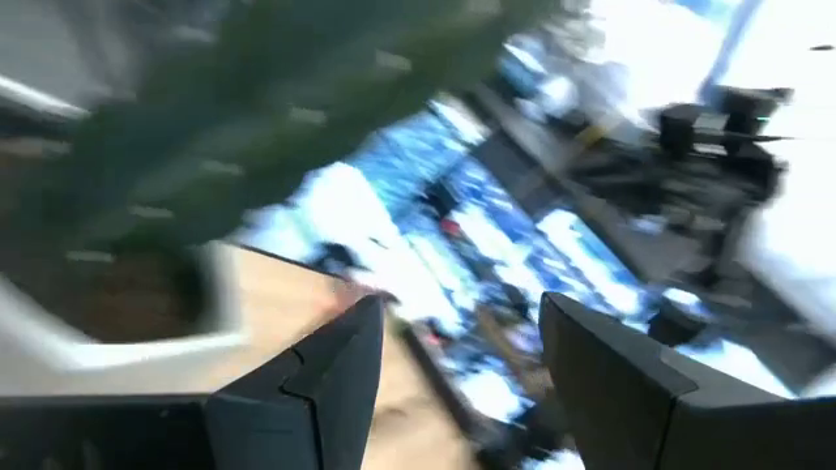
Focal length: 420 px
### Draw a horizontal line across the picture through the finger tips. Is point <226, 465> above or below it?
Below

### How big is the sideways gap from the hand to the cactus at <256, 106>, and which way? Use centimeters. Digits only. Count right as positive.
-6.3

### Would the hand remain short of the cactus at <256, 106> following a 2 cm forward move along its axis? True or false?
True

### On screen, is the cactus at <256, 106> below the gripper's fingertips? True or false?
False

